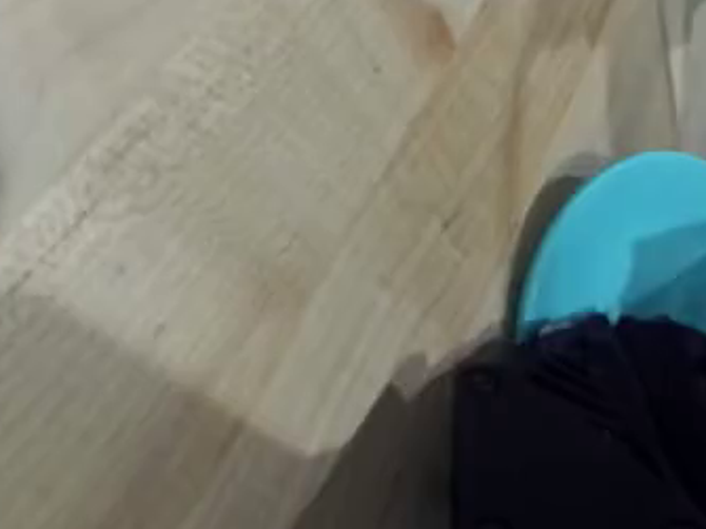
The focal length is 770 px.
range to pixel column 91, row 239: 112 mm
pixel column 232, row 55 z distance from camera: 131 mm
pixel column 95, row 496 depth value: 111 mm
larger camera distance pixel column 256, row 83 or pixel column 439, row 140: Pixel column 439, row 140
pixel column 521, row 241 z distance from camera: 193 mm
pixel column 464, row 51 distance to camera: 181 mm
direct distance pixel column 91, row 239–pixel column 521, row 241: 114 mm
